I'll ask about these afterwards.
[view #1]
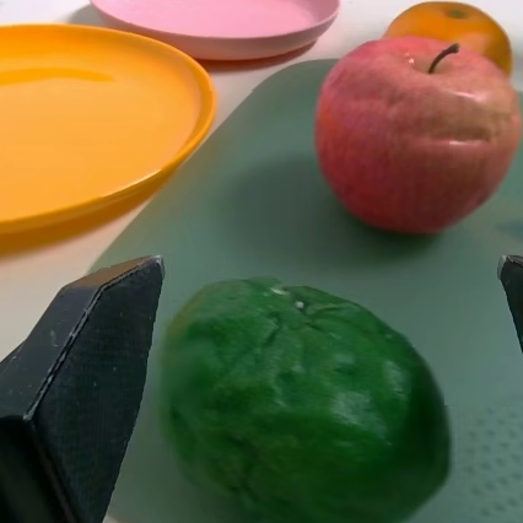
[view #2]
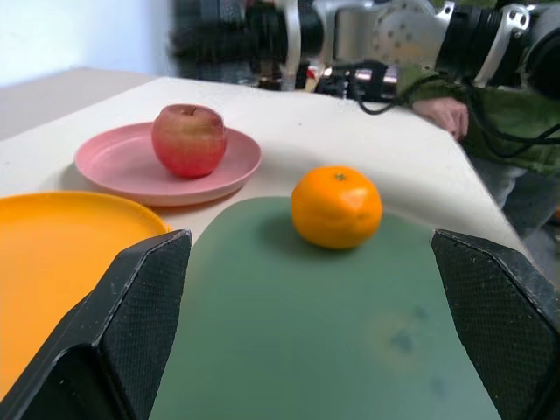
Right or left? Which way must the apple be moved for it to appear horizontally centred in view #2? right
